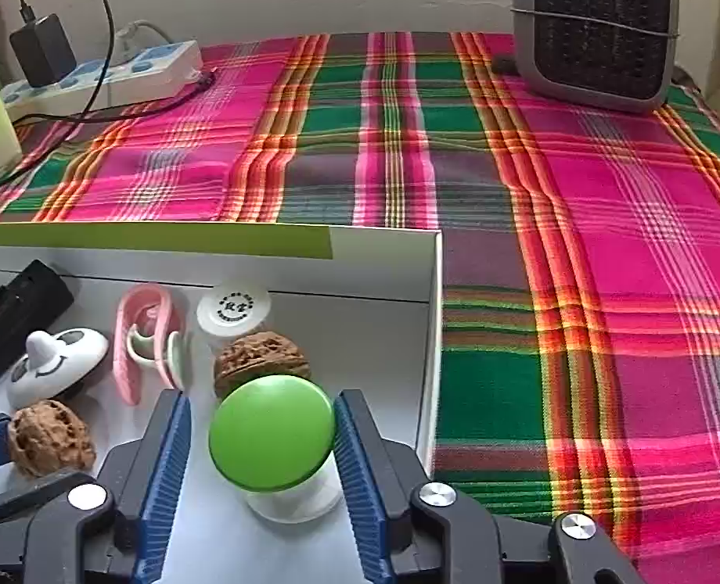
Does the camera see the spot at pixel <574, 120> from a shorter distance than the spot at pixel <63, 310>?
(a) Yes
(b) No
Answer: b
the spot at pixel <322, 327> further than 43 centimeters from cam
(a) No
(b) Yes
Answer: a
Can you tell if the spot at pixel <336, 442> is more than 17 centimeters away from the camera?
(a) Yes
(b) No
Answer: b
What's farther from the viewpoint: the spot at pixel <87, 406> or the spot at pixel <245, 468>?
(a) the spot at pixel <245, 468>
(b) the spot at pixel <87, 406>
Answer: b
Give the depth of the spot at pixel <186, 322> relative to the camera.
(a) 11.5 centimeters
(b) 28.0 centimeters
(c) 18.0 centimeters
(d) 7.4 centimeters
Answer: c
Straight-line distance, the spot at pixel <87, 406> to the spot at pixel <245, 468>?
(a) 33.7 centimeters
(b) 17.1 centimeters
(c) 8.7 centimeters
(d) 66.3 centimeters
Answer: c
